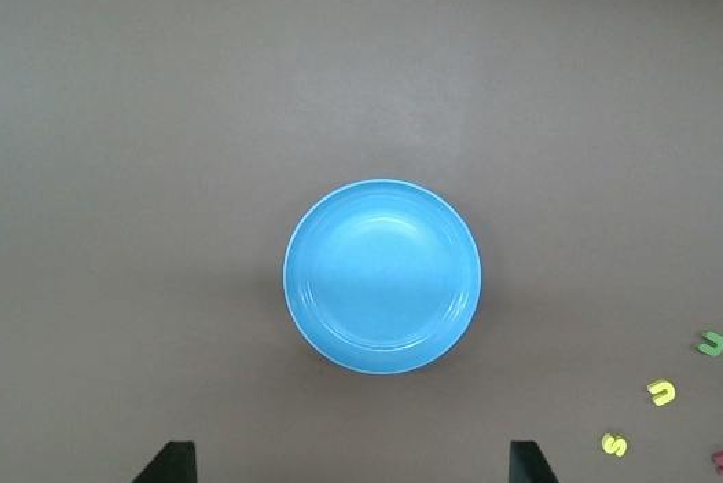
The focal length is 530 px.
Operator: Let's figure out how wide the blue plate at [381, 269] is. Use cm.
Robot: 19.6 centimeters
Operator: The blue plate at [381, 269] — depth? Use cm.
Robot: 54.8 centimeters
